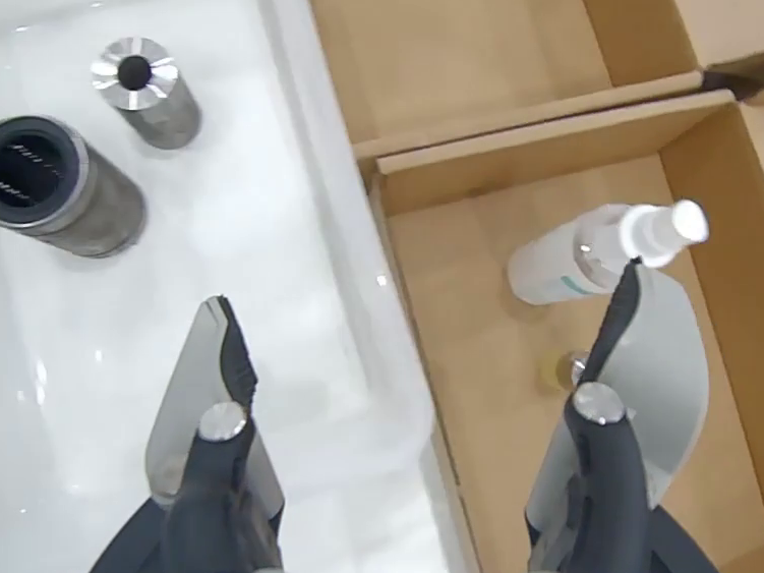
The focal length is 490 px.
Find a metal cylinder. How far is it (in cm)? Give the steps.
Position in the image: (37, 180)
Edges: (37, 239), (77, 133)
Size in pixels = sqrt((77 - 37)**2 + (239 - 133)**2) = 113 px
Physical size ~ 5.0 cm
Distance from the camera = focal length * physical size / size in pixels = 490 * 5.0 / 113 = 21.7 cm
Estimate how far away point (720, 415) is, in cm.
31.8
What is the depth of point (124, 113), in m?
0.236
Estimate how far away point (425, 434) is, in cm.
19.2
